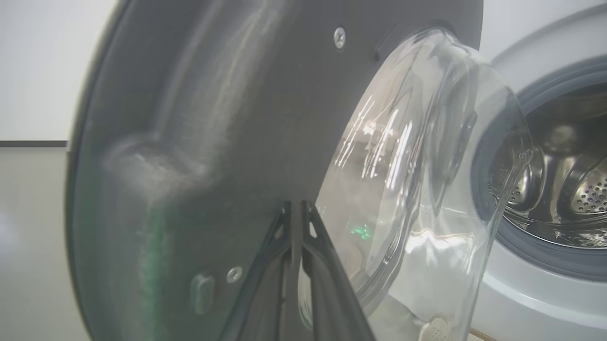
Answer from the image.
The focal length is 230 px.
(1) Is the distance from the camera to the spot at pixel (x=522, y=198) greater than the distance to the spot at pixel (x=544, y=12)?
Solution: Yes.
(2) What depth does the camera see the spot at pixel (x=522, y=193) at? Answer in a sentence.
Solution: The spot at pixel (x=522, y=193) sits about 39.6 centimetres away.
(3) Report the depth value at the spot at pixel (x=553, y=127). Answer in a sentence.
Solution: The depth is 33.5 centimetres.
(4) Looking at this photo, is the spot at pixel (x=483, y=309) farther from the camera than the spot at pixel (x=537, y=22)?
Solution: Yes.
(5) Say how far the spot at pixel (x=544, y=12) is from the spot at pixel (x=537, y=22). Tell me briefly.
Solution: 1.3 centimetres or so.
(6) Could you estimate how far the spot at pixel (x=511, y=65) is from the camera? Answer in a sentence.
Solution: I'd estimate 33.4 centimetres.
